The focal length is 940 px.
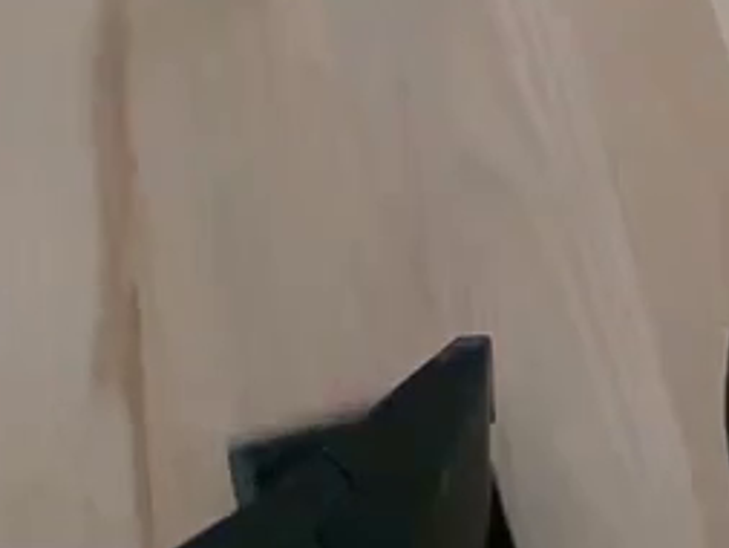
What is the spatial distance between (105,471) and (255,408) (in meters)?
0.040

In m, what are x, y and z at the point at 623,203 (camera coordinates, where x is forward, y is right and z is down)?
(0.268, 0.077, -0.021)

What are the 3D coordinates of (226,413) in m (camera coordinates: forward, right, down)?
(0.258, -0.035, 0.036)

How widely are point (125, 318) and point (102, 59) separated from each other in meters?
0.083

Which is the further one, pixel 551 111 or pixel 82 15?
pixel 82 15

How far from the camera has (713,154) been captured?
271 mm

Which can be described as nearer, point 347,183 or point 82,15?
point 347,183

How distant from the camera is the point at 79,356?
0.873 feet

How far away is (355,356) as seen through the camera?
260mm

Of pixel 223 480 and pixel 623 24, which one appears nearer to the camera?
pixel 223 480

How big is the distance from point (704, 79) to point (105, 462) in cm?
20.6

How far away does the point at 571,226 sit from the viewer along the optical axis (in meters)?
0.267

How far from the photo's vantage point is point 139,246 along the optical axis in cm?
27.5

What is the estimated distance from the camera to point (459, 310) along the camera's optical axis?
0.859 ft

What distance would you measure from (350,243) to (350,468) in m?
0.199

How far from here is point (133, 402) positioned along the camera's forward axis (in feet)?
0.856

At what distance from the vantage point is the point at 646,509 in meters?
0.241
